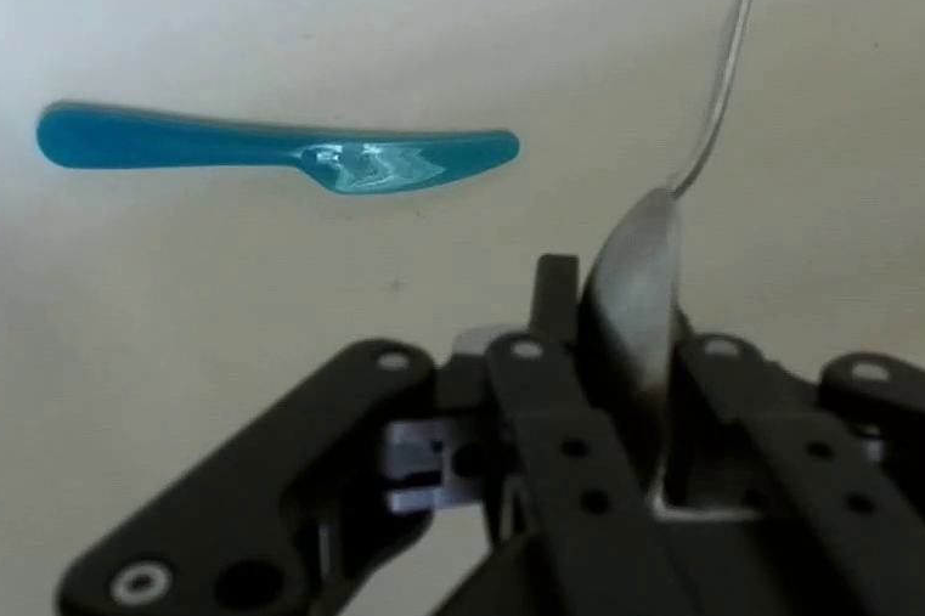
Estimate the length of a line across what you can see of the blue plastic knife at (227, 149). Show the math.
Real size: about 16.8 cm
Edge pixels: (35, 137), (494, 167)
Size in pixels = sqrt((494 - 35)^2 + (167 - 137)^2) = 460 px
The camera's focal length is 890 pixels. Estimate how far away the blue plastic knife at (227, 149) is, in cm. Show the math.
Distance = focal length * real size / size in pixels = 890 * 16.8 / 460 = 32.5 cm
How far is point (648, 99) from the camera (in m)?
0.330
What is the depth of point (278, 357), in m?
0.363
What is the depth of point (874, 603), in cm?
7.3
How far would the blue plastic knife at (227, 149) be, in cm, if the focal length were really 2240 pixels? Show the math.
Distance = focal length * real size / size in pixels = 2240 * 16.8 / 460 = 81.8 cm
